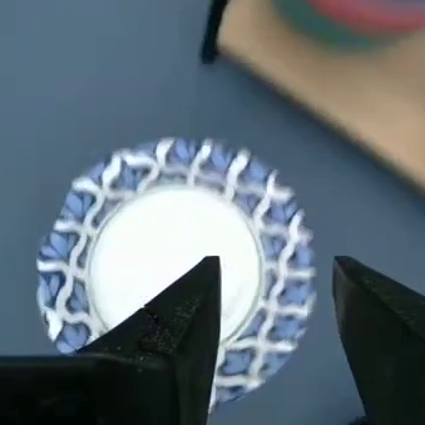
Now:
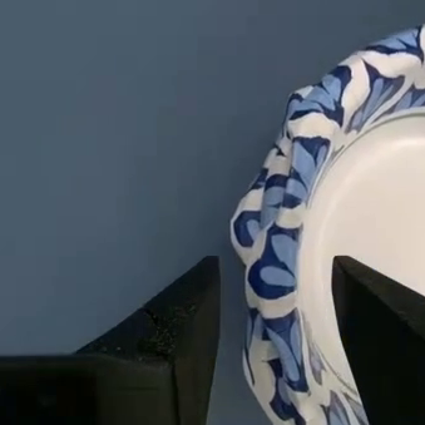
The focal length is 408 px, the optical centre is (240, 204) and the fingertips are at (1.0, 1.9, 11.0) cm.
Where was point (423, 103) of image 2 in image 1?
[181, 181]
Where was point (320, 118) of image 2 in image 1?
[89, 183]
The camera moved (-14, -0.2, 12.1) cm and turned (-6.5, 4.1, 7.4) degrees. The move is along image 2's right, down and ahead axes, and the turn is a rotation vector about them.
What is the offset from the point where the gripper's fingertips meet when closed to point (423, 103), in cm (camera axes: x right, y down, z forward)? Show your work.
Same point in image 1: (181, 181)
Lens distortion: small
Without the rotation = (181, 181) rotated by (6.5, -4.1, -7.4) degrees = (144, 144)
Shift in x = 144 - 423 = -279 px
Pixels from centre = 144 - 240 = -96 px
Depth = (focal length * move right - pixels from centre * move ahead) / shift = (408 * (-14) - (-96) * 12.1) / (-279) = (-5712 - (-1161.6)) / (-279) = -4550.4 / (-279) = 16.3 cm
Right of the camera = (x - centre x) * depth / focal length = (423 - 240) * 16.3 / 408 = 7.3 cm
Down from the camera = (y - centre y) * depth / focal length = (103 - 204) * 16.3 / 408 = -4.0 cm
From the fingertips = (right, down, depth) - fingertips = (7.3, -4.0, 16.3) - (1.0, 1.9, 11.0) = (6.3, -5.9, 5.3) cm
Is that point where the fingertips would close? no
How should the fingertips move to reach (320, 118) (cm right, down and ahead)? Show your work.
Same point in image 1: (89, 183)
Lens distortion: small
Without the rotation = (89, 183) rotated by (6.5, -4.1, -7.4) degrees = (49, 157)
Shift in x = 49 - 320 = -271 px
Pixels from centre = 49 - 240 = -191 px
Depth = (focal length * move right - pixels from centre * move ahead) / shift = (408 * (-14) - (-191) * 12.1) / (-271) = (-5712 - (-2311.1)) / (-271) = -3400.9 / (-271) = 12.5 cm
Right of the camera = (x - centre x) * depth / focal length = (320 - 240) * 12.5 / 408 = 2.5 cm
Down from the camera = (y - centre y) * depth / focal length = (118 - 204) * 12.5 / 408 = -2.6 cm
From the fingertips = (right, down, depth) - fingertips = (2.5, -2.6, 12.5) - (1.0, 1.9, 11.0) = (1.5, -4.5, 1.5) cm
Is that point where the fingertips would close? no
